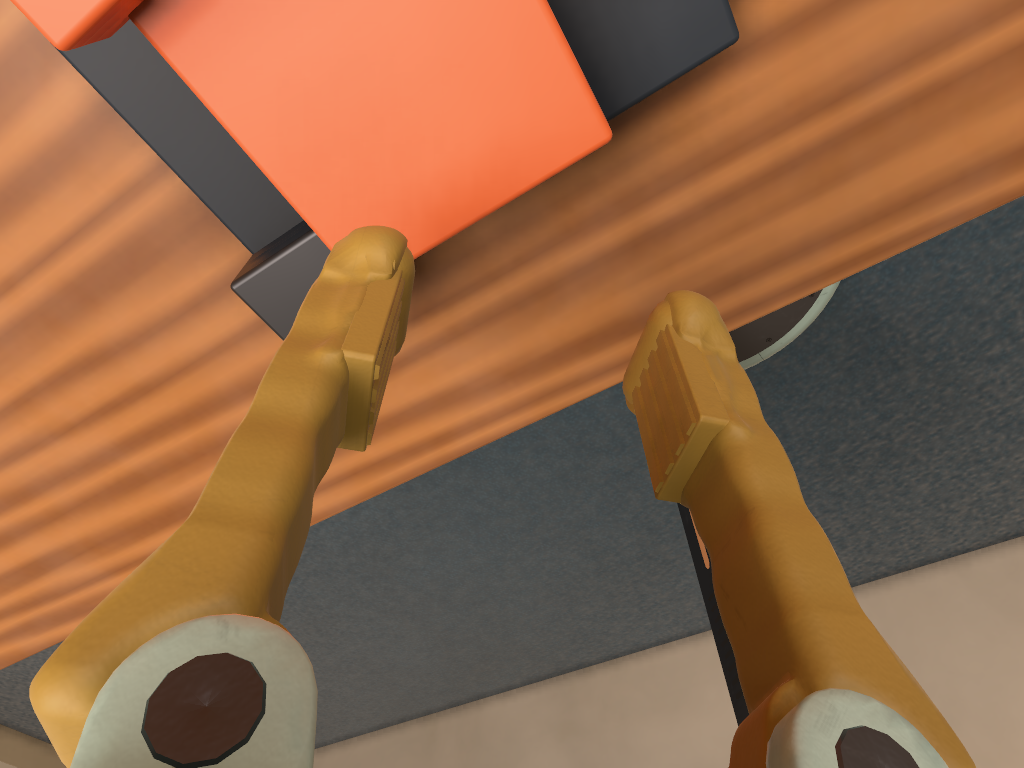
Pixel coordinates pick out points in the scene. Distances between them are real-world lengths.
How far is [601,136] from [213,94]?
92 mm

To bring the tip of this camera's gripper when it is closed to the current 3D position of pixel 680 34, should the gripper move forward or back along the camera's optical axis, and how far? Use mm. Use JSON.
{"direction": "forward", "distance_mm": 28}

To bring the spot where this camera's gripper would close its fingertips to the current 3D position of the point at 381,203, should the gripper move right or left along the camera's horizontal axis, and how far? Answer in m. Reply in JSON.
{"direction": "left", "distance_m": 0.037}

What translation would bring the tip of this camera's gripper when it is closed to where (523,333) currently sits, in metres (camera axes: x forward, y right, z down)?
(0.106, 0.001, -0.006)

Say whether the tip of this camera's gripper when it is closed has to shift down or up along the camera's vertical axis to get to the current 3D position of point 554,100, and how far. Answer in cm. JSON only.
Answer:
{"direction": "up", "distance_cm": 5.3}

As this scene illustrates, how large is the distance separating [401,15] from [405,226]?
49 mm

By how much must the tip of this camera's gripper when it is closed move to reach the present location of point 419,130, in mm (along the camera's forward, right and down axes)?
(13, -25, -48)

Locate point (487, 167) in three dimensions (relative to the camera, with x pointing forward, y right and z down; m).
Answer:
(0.153, -0.006, -0.054)

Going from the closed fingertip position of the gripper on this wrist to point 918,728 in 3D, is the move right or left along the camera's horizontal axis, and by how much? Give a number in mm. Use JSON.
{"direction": "right", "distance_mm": 42}

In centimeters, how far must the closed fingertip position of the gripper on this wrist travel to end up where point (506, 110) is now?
5.3

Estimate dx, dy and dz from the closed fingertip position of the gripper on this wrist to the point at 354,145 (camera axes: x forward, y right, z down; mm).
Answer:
(15, -42, -45)

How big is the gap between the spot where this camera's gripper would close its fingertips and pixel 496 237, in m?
0.090

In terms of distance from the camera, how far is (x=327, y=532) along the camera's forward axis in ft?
5.036

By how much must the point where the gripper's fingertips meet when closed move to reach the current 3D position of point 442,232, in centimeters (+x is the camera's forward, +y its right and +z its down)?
(2.9, -2.2, -2.7)

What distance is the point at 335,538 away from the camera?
1549 millimetres

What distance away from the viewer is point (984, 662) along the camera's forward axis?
1404 mm

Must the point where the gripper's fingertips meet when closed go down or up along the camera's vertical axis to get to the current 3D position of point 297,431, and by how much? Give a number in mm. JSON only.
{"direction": "down", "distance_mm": 20}

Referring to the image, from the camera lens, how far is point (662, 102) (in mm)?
189

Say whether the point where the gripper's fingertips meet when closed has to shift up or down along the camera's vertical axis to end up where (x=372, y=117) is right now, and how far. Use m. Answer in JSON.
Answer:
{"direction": "up", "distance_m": 0.050}
